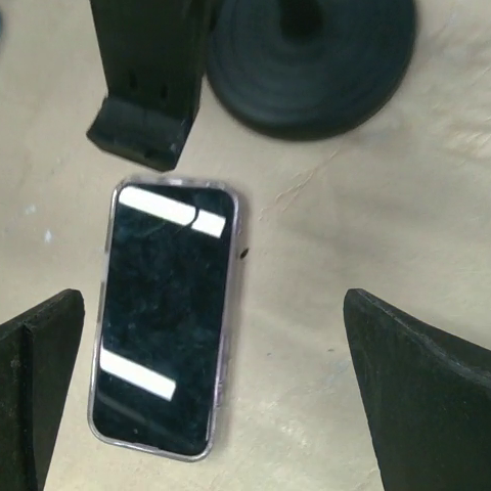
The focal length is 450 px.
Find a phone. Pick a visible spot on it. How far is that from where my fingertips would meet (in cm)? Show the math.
Where the fingertips would meet: pixel (213, 298), depth: about 15.0 cm
Phone: pixel (160, 358), depth: about 25.0 cm
Forward = object depth - fingertip depth = 25.0 - 15.0 = 10.0 cm
Right of the fingertips: about -3.1 cm
Down from the fingertips: about 4.4 cm
Distance = sqrt(forward^2 + right^2 + down^2) = sqrt(10.0^2 + (-3.1)^2 + 4.4^2) = 11.4 cm
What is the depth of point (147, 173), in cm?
26.0
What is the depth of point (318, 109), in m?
0.223
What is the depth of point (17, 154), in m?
0.284
